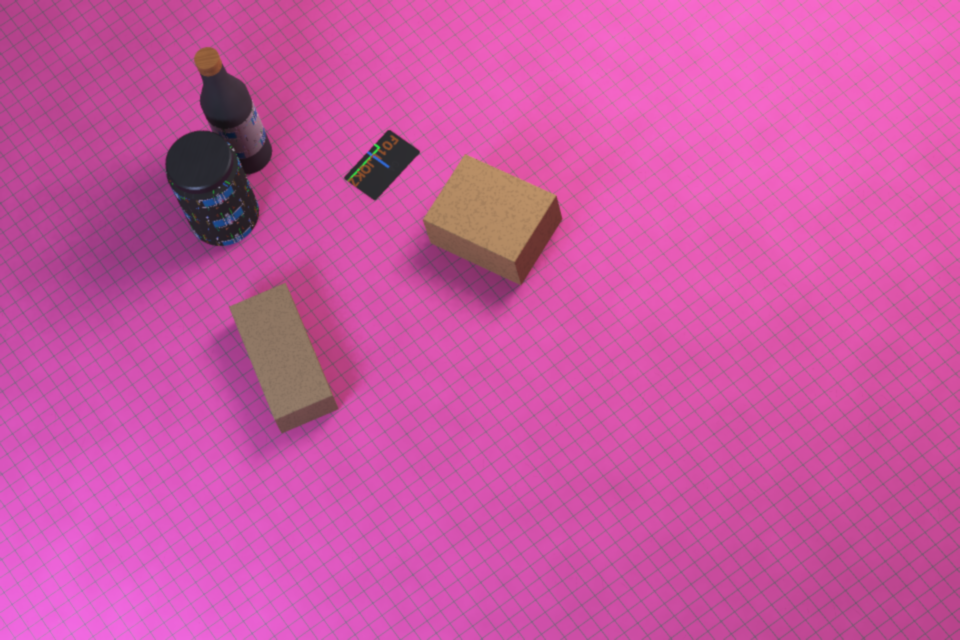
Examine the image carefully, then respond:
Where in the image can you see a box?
[283,358]

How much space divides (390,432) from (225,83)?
18.03 inches

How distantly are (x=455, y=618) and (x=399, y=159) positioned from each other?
1.992 feet

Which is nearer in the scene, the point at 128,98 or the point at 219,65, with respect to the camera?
the point at 219,65

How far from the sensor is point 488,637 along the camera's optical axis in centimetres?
330.8

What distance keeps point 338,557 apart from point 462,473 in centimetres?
17.4

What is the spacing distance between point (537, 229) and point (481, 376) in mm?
187

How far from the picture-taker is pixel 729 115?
11.673ft

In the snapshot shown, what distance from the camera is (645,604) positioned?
3.298 metres

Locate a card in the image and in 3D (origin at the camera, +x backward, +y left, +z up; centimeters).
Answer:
[382, 165], at (-359.7, 12.0, 19.0)

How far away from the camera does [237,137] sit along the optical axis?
139.32 inches

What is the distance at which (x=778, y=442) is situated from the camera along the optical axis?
11.026 ft

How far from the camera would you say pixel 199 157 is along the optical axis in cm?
346.8

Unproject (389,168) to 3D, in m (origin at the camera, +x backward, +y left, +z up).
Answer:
(-3.594, 0.111, 0.186)

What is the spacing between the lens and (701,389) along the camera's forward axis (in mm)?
3404

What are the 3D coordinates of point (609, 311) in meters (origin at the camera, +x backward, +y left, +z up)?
(-3.465, -0.154, 0.010)

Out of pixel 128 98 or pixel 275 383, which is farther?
pixel 128 98

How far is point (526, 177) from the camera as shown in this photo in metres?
3.561

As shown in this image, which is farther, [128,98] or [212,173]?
[128,98]
